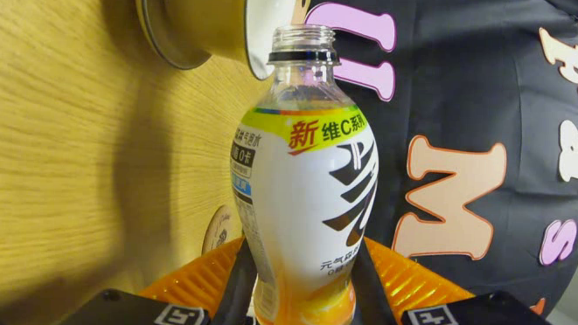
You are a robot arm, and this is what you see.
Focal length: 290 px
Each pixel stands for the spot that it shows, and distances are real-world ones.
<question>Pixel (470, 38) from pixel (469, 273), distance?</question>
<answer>0.789 m.</answer>
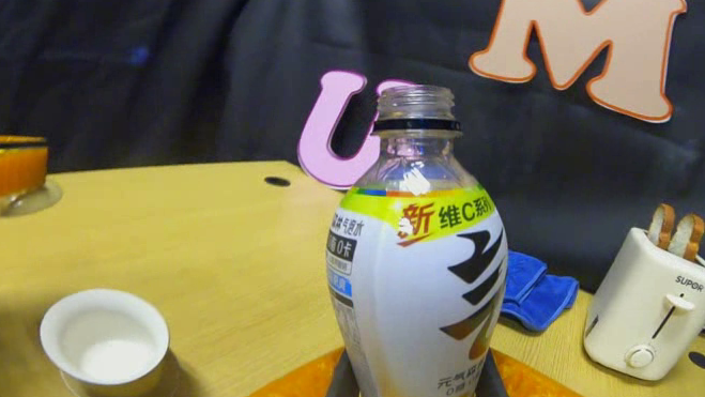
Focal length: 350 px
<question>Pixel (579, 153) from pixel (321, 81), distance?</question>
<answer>0.587 m.</answer>
